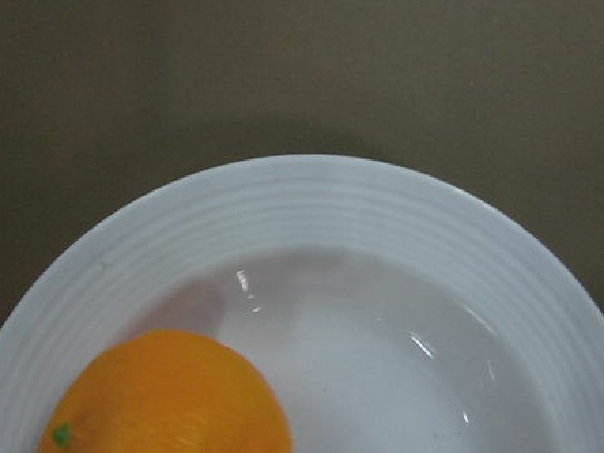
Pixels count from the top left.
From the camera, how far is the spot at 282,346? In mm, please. The depth is 227 millimetres.
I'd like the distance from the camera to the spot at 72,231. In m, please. Estimated at 0.224 metres.
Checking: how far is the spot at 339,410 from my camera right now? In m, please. About 0.234 metres.
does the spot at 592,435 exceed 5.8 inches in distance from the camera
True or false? true
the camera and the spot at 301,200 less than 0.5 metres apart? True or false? true
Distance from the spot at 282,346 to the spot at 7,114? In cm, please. They're about 12.5 centimetres apart.
